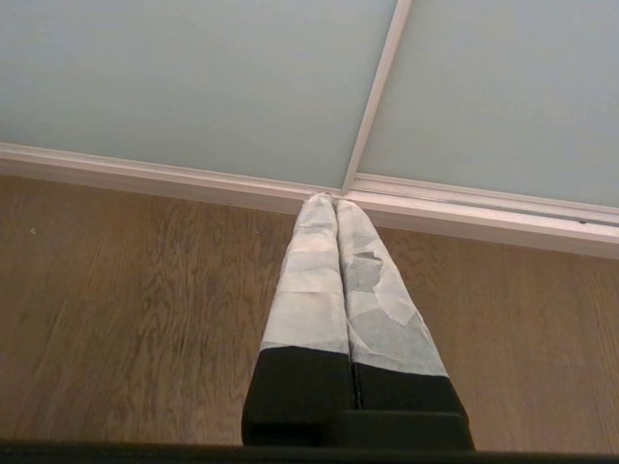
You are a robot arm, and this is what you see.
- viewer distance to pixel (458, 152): 24.9 in
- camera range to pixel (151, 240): 30.6 in
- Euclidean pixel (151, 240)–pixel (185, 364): 9.6 in
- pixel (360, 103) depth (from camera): 22.2 in
